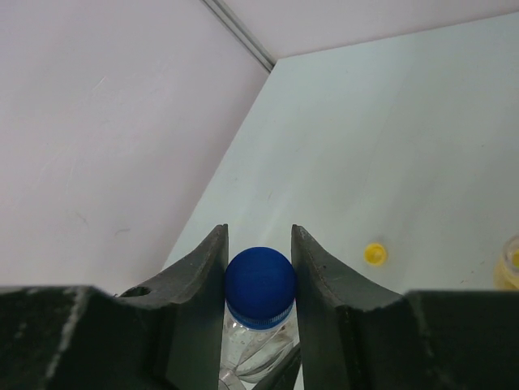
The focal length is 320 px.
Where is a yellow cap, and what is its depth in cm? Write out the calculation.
Pixel: (375, 255)
Endpoints: (364, 253), (387, 253)
Size in the image = 387 - 364 = 23 px
True size ~ 3.0 cm
Depth = focal length * true size / size in the image = 320 * 3.0 / 23 = 41.7 cm
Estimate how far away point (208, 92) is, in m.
0.85
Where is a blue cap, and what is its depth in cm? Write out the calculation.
Pixel: (260, 275)
Endpoints: (260, 247), (260, 329)
Size in the image = 329 - 247 = 82 px
True size ~ 3.2 cm
Depth = focal length * true size / size in the image = 320 * 3.2 / 82 = 12.5 cm
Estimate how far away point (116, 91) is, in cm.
71.4
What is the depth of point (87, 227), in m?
0.74
